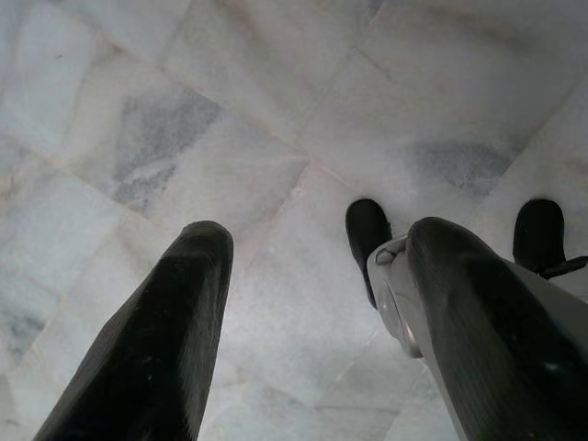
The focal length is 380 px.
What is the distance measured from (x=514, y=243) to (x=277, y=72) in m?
0.491

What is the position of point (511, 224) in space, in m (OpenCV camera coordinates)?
(0.358, 0.008, 0.617)

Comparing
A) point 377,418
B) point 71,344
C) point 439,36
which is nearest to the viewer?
point 439,36

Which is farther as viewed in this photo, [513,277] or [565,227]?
[565,227]

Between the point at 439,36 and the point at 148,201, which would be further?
the point at 148,201

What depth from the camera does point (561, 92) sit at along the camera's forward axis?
0.587m

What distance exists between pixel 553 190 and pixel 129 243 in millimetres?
748

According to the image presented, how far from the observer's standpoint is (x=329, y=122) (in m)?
0.635

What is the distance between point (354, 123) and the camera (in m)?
0.630

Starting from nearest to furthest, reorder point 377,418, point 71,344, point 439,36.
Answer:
1. point 439,36
2. point 377,418
3. point 71,344

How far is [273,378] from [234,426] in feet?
0.419

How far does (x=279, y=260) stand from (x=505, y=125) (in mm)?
438

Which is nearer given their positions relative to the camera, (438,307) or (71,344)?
(438,307)

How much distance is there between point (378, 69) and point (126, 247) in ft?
1.828

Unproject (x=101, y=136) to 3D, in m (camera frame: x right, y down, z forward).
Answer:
(-0.362, -0.155, 0.691)

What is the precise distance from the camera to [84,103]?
689mm

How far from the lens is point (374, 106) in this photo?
0.624 metres

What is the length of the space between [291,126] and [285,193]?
0.116m

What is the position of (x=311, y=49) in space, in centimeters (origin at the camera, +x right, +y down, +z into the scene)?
(2.7, -29.0, 63.2)

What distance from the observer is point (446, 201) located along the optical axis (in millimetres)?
625

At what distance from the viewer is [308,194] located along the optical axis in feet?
2.133

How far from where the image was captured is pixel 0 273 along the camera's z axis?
0.746 meters

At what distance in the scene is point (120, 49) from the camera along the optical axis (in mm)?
672
